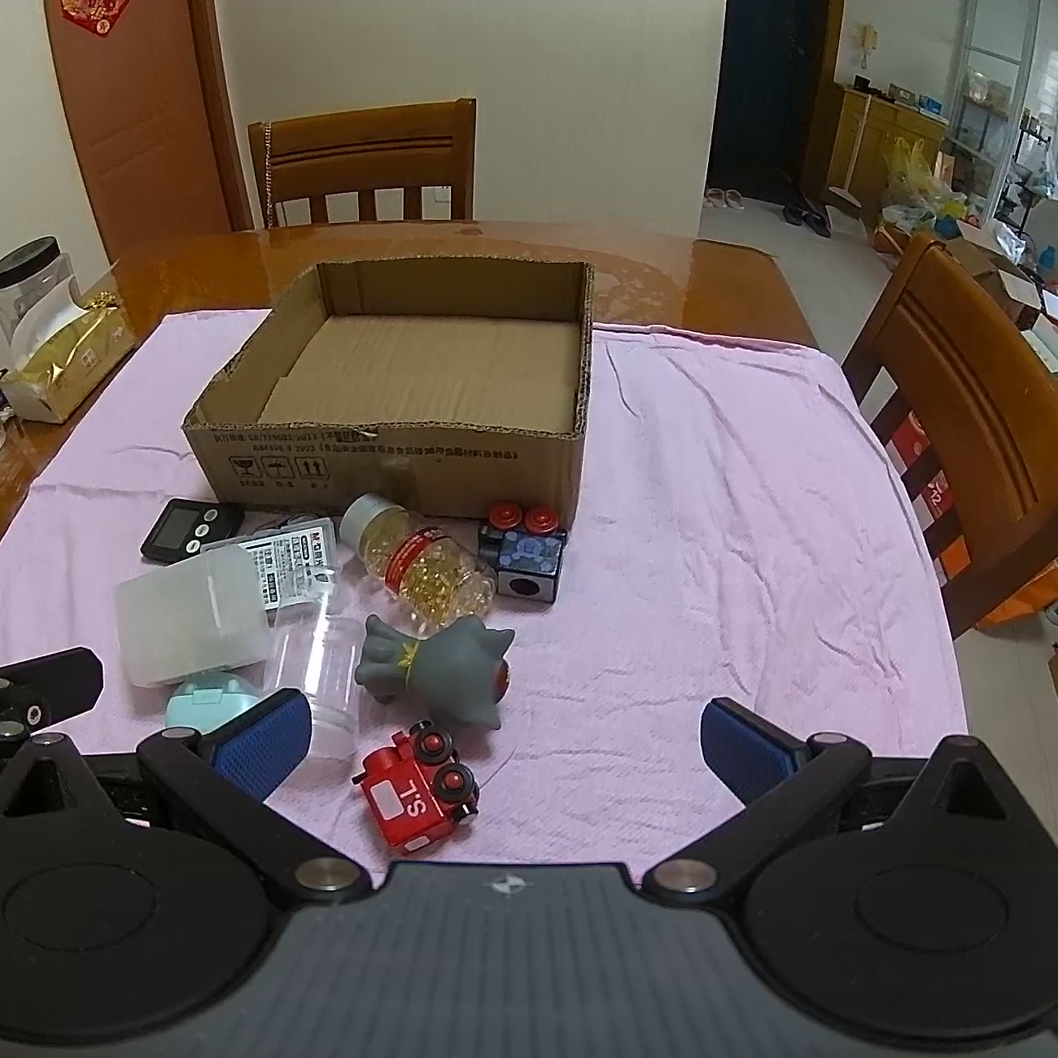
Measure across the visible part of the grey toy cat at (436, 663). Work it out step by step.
Actual size ≈ 7.1 cm
Endpoints: (363, 649), (508, 678)
Apparent size = √((508 - 363)² + (678 - 649)²) = 148 px
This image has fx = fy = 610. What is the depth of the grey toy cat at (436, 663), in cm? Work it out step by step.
Distance = focal length · actual size / apparent size = 610 · 7.1 / 148 = 29.3 cm
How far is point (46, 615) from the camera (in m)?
0.339
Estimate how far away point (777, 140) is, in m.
2.875
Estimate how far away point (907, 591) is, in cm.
34.4
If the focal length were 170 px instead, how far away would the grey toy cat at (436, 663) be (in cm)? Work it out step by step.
Distance = focal length · actual size / apparent size = 170 · 7.1 / 148 = 8.2 cm
